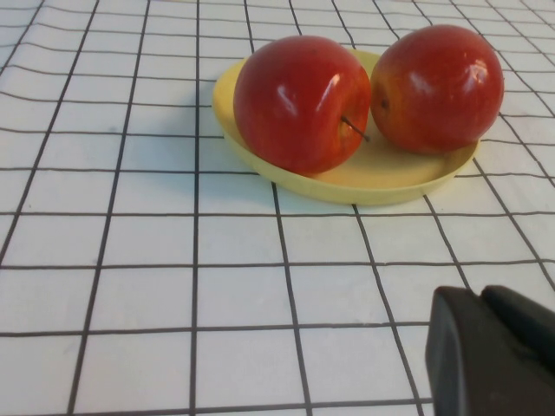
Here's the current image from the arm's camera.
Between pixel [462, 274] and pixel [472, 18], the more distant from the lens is pixel [472, 18].
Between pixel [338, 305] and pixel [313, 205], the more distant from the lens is pixel [313, 205].
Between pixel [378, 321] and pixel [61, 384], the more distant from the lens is pixel [378, 321].
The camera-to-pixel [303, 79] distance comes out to 0.29 meters.
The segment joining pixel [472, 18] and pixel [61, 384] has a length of 0.55 meters.
